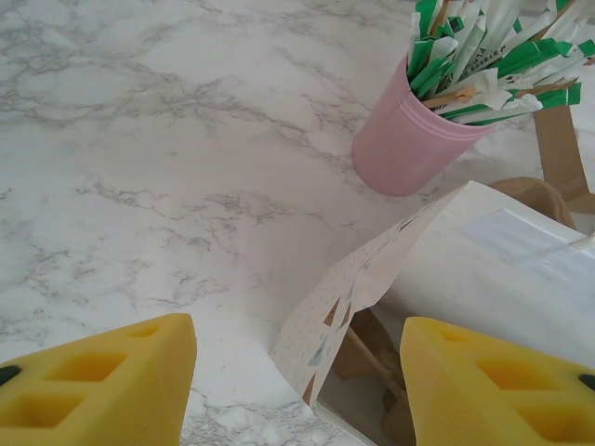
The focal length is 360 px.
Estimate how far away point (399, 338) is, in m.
0.395
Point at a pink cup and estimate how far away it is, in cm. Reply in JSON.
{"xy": [405, 144], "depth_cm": 34.7}
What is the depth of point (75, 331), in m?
0.352
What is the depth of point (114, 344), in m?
0.073
